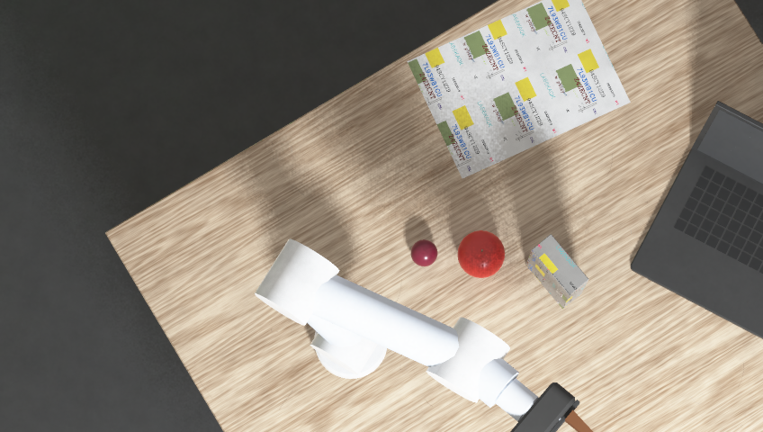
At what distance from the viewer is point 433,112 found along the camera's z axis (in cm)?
491.5

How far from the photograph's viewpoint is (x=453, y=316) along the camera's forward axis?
4864mm

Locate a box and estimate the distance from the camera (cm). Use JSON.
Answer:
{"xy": [557, 271], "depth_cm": 470.5}

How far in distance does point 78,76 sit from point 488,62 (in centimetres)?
108.1

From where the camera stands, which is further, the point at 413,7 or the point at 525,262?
the point at 413,7

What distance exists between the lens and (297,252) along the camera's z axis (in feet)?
14.71

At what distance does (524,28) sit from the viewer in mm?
4937

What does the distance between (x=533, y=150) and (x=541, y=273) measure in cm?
22.4

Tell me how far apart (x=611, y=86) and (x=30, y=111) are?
1.29 metres

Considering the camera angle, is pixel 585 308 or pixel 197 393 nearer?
pixel 585 308

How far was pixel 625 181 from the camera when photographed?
16.074 feet

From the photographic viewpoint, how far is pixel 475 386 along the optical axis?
4.52 meters

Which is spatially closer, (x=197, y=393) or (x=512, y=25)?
(x=512, y=25)

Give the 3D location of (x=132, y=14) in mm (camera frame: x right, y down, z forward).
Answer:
(-465, -376, 5740)

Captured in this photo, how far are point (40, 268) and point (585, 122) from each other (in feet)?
4.06

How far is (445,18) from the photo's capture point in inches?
226.04

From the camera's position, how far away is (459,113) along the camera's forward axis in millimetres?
4915

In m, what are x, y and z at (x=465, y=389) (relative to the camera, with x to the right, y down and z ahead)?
(0.124, 0.254, 4.514)
